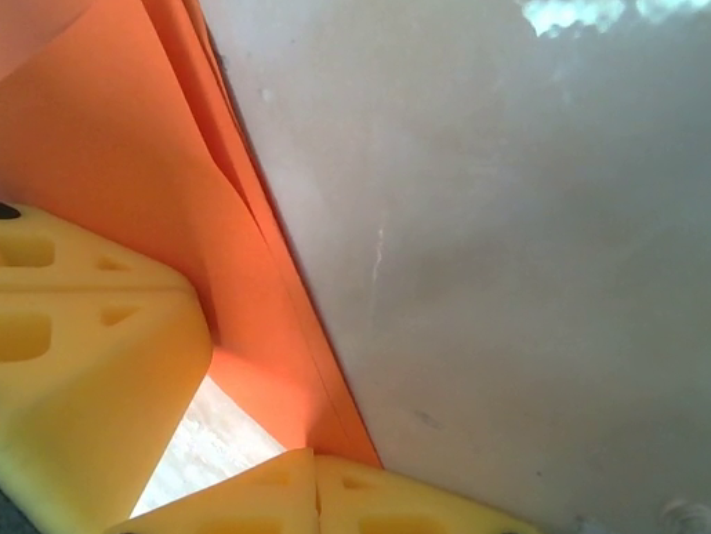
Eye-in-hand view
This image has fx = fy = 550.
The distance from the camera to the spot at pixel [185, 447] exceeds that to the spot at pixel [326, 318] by five centimetres.
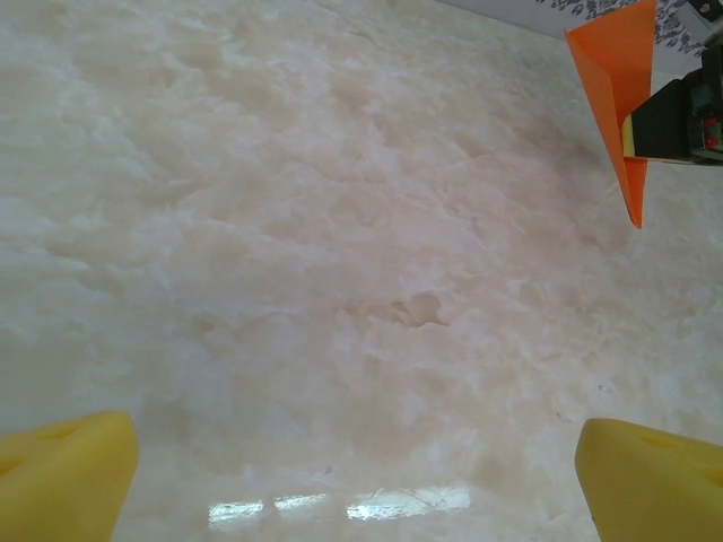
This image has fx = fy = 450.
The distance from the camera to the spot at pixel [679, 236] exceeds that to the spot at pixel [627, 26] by twelve centimetres.
